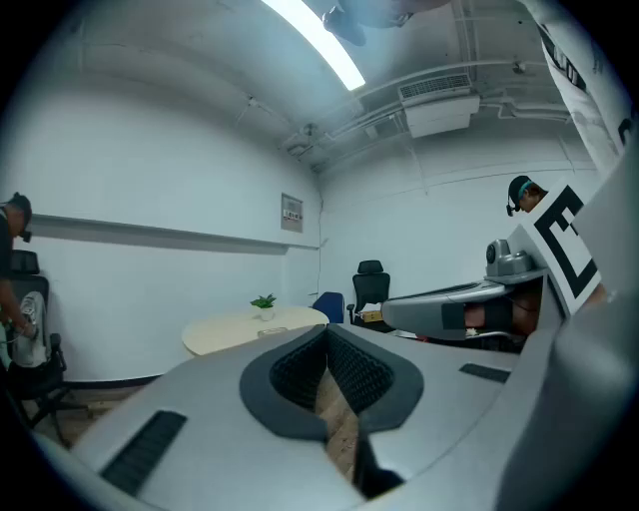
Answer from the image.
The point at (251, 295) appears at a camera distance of 169.8 centimetres.
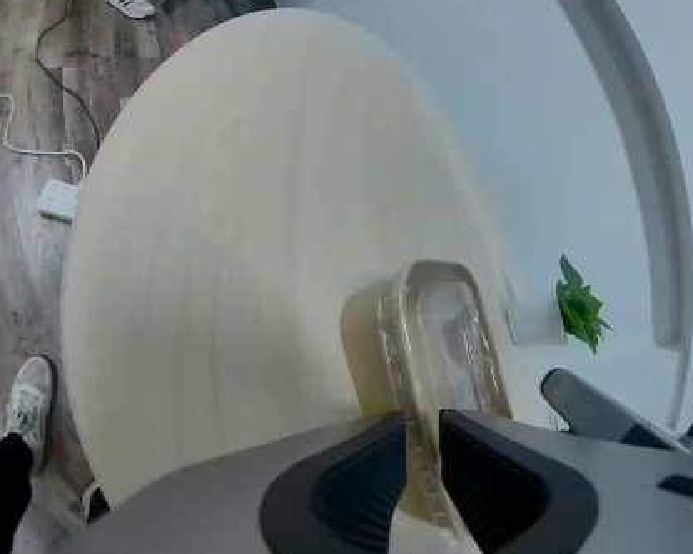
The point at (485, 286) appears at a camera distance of 35.4 centimetres.
